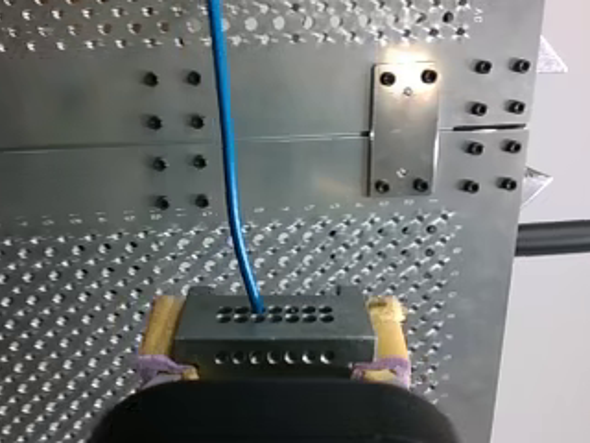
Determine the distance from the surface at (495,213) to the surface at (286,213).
16.9 cm
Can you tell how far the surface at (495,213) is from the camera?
45.8 cm
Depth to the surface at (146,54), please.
38.8 cm
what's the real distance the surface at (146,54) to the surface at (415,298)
28.7 cm
